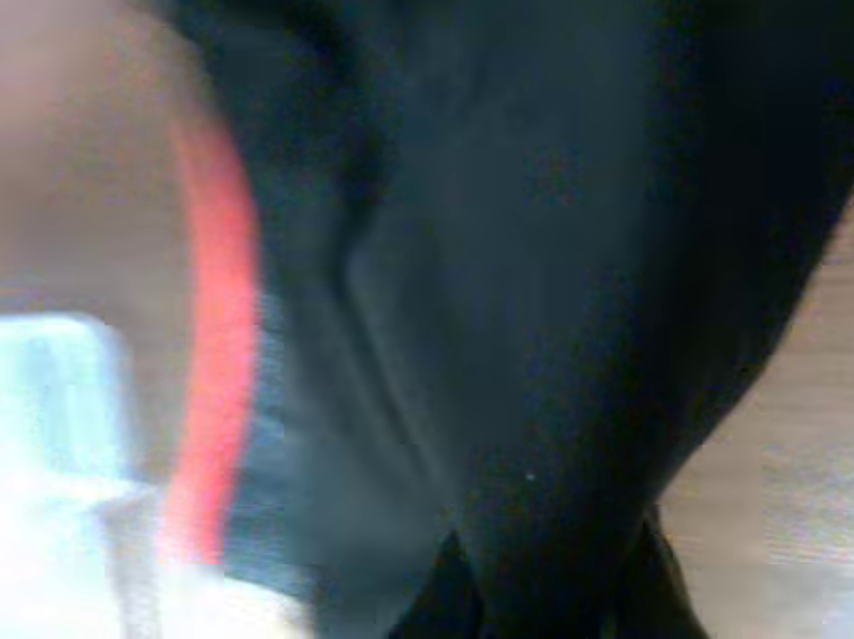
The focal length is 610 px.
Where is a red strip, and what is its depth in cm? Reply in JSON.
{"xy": [221, 228], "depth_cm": 20.1}
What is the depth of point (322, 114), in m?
0.175
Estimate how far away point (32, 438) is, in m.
0.267
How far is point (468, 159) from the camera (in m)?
0.157
